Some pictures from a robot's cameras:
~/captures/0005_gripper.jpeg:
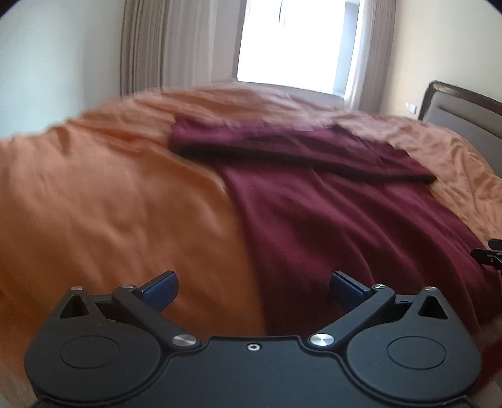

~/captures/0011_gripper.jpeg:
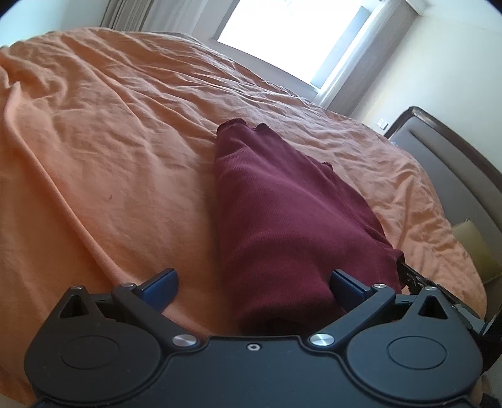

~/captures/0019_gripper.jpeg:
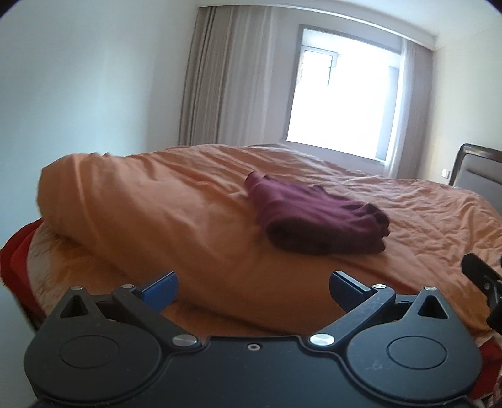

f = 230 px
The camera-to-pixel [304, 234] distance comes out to 0.298 m.
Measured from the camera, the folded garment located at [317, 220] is 0.306 m away.
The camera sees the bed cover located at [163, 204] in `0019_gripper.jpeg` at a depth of 0.367 m.
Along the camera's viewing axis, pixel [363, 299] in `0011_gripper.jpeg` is 0.099 m out.
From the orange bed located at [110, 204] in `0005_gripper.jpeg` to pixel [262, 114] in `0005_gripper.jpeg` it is 0.483 m.
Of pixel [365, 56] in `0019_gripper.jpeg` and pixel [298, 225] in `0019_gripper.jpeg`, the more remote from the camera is pixel [365, 56] in `0019_gripper.jpeg`.
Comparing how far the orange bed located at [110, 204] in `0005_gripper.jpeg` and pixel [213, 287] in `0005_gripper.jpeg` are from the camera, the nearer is pixel [213, 287] in `0005_gripper.jpeg`.
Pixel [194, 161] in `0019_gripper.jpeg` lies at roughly 0.637 m from the camera.
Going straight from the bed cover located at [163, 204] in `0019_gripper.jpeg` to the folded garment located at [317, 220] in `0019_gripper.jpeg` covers 0.241 m.
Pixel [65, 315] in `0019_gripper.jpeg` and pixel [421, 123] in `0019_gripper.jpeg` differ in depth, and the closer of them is pixel [65, 315] in `0019_gripper.jpeg`.
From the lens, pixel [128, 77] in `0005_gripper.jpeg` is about 2.139 m away.
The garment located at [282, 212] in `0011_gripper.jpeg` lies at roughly 0.167 m from the camera.
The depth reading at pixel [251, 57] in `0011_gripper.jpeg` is 2.233 m.
